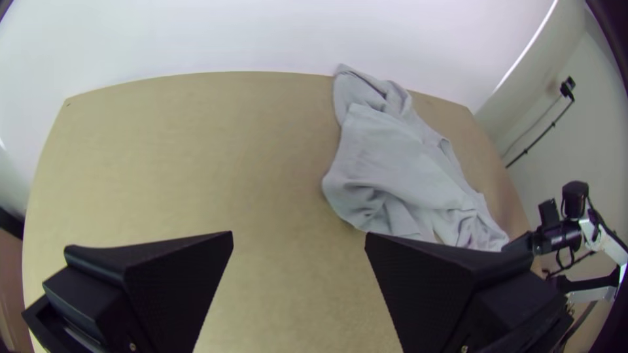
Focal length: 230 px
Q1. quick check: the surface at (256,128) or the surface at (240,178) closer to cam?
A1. the surface at (240,178)

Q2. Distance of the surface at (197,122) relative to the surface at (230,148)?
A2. about 70 mm

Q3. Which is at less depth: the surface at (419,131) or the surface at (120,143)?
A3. the surface at (120,143)

